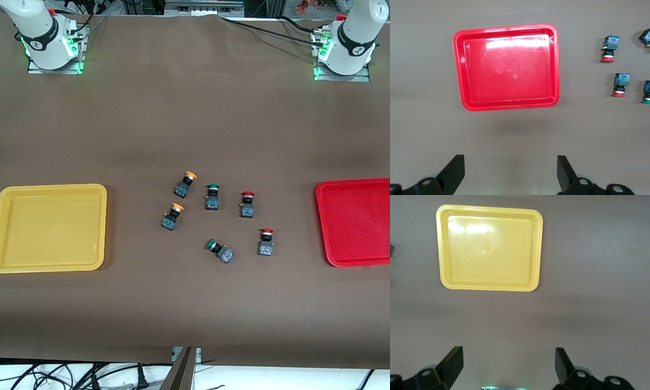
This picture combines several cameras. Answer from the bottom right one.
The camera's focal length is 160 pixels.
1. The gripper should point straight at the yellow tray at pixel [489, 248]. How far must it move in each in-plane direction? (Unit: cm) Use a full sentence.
Lining up the fingers on the yellow tray at pixel [489, 248] means moving them 9.3 cm left and 17.0 cm up.
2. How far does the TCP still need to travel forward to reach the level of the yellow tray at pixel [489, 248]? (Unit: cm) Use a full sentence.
The yellow tray at pixel [489, 248] lies ahead of the gripper tips, along the gripper axis, by 40.0 cm.
